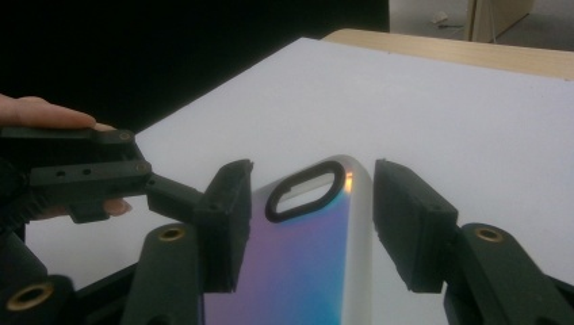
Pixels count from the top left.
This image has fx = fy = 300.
how far is it point x=293, y=54 to point x=550, y=233
a) 70.6cm
b) 42.1cm
Answer:
b
I'd like the distance from the camera to point x=349, y=38.
a) 53.5cm
b) 21.7cm
c) 34.1cm
Answer:
a
What's the front-to-back distance from point x=374, y=54 to point x=428, y=26, relative to the camera?
a) 151.9cm
b) 106.7cm
Answer:
a
